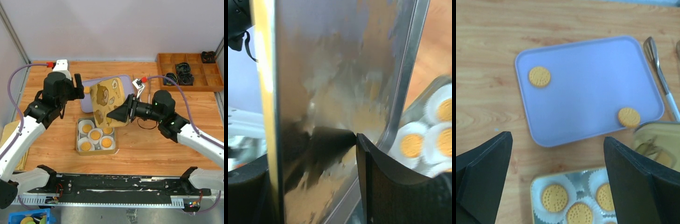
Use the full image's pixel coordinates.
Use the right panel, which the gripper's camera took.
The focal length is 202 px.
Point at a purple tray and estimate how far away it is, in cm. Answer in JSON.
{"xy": [590, 88], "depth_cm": 45.4}
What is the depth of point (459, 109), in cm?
40.4
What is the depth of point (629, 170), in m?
0.094
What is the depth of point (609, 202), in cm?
38.1
